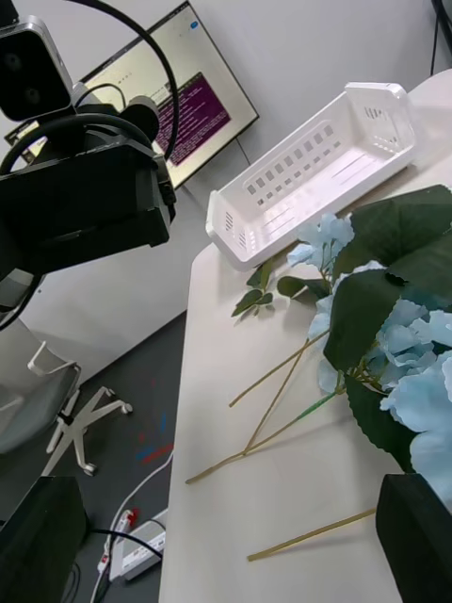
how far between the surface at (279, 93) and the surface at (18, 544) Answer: Close to 2.30 meters.
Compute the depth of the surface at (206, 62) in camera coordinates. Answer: The surface at (206, 62) sits about 1.81 meters away.
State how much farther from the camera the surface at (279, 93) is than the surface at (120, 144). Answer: Close to 1.79 meters.
